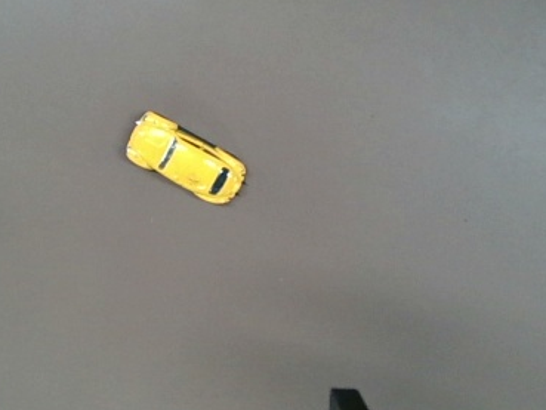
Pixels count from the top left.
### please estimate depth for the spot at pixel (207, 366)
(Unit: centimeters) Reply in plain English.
The range from the camera to the spot at pixel (207, 366) is 55.5 centimeters.

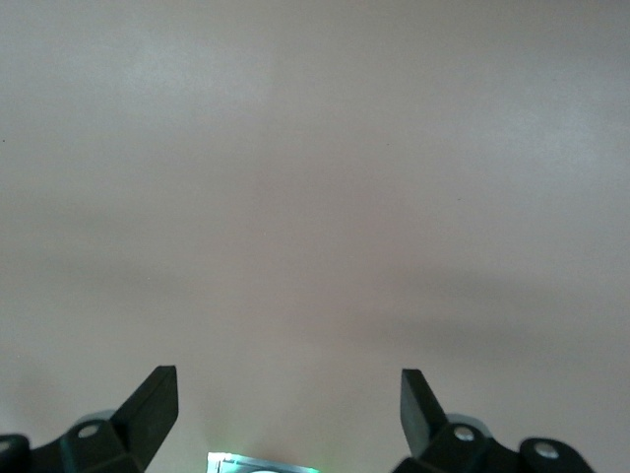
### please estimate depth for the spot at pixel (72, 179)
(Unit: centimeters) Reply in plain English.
The range from the camera to the spot at pixel (72, 179) is 56.5 centimeters.

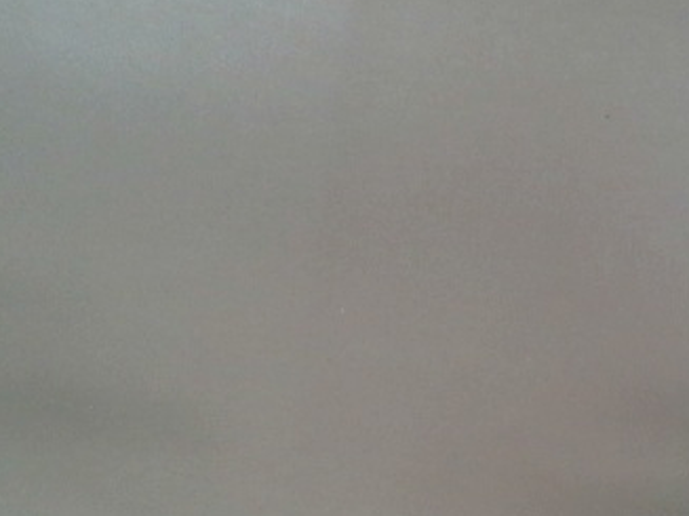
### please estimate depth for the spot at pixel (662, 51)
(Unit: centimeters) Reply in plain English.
The range from the camera to the spot at pixel (662, 51) is 50.9 centimeters.

